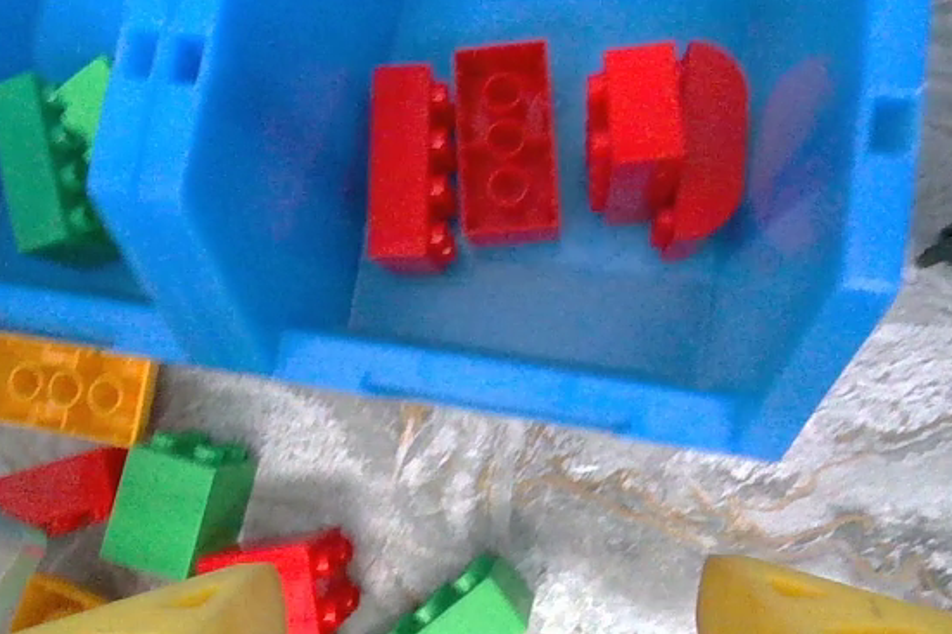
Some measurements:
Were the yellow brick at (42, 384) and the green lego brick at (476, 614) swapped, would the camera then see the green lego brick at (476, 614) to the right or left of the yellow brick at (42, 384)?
left
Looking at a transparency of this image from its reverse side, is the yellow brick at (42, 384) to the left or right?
right
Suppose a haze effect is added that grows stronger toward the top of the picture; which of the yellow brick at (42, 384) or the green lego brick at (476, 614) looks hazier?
the yellow brick
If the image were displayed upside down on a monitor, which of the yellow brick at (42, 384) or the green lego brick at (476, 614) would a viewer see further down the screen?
the yellow brick
